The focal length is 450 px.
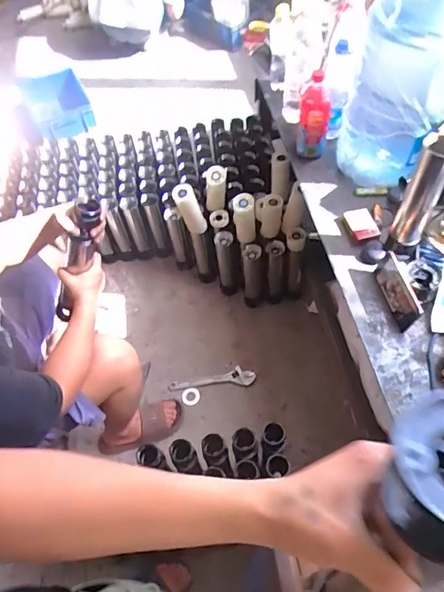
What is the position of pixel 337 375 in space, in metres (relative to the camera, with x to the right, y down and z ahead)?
(0.393, 0.271, 1.525)

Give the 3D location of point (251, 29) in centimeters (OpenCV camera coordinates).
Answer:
(11.4, -100.9, 172.1)

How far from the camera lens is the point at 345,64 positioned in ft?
3.81

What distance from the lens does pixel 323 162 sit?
50.83 inches

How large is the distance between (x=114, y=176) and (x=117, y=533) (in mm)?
1570

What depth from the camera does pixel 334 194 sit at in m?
1.23

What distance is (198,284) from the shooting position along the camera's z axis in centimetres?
182.8

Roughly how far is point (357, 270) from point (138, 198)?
95.4 cm

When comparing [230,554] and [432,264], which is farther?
[230,554]

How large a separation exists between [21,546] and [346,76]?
4.032 ft

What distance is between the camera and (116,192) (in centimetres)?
170.1

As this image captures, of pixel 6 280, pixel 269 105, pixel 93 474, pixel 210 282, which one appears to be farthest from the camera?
pixel 210 282

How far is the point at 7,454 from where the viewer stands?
1.203ft

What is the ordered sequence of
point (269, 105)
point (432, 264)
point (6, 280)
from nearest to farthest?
point (432, 264)
point (6, 280)
point (269, 105)

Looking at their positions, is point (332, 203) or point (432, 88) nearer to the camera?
point (432, 88)

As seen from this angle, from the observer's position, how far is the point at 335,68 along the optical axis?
1.17 metres

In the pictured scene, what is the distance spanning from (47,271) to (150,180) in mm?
699

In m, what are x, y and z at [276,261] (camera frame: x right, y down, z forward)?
(0.187, -0.120, 1.562)

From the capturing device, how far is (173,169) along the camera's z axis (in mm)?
1758

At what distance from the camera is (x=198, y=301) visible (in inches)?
70.01

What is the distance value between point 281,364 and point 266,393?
4.73 inches

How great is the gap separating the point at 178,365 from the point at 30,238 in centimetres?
70.4

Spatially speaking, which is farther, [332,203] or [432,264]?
[332,203]
